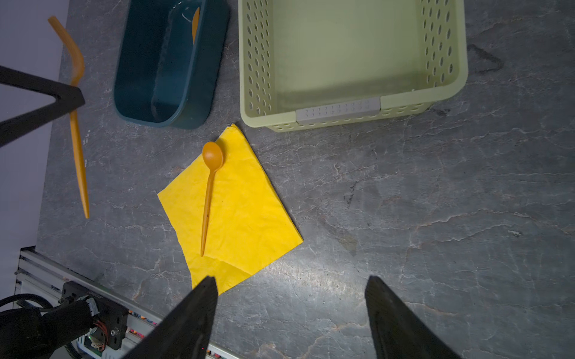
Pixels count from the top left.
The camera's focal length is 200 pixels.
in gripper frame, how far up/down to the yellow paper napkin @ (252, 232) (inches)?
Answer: 4.8 inches down.
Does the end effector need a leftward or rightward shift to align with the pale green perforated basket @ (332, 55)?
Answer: Right.
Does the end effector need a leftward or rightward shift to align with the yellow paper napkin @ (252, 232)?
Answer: Left.
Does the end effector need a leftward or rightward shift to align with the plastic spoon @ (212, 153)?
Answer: Left.
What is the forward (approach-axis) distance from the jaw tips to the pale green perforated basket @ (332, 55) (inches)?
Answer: 10.0 inches.
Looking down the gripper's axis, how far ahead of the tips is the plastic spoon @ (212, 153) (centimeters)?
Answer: 23.7 centimeters.
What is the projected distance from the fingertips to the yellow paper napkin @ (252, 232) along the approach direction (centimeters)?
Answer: 17.0 centimeters.
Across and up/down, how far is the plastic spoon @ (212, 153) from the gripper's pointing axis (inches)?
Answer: 4.7 inches left, 1.2 inches down.
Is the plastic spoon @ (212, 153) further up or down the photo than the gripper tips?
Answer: Up.
